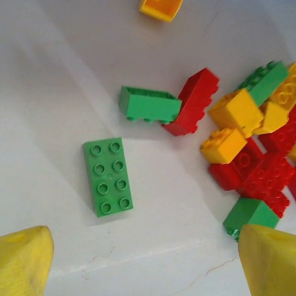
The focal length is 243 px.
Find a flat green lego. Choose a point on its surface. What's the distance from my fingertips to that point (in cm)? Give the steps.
Where the fingertips would meet: pixel (145, 237), depth ≈ 9.4 cm
Flat green lego: pixel (107, 176), depth ≈ 20.2 cm
Forward = object depth − fingertip depth = 20.2 − 9.4 = 10.8 cm
Right of the fingertips ≈ -3.0 cm
Down from the fingertips ≈ -1.1 cm
Total distance = √(forward² + right² + down²) = √(10.8² + (-3.0)² + (-1.1)²) = 11.3 cm
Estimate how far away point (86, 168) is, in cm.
21.0
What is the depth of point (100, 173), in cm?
20.0
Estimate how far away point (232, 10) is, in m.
0.28
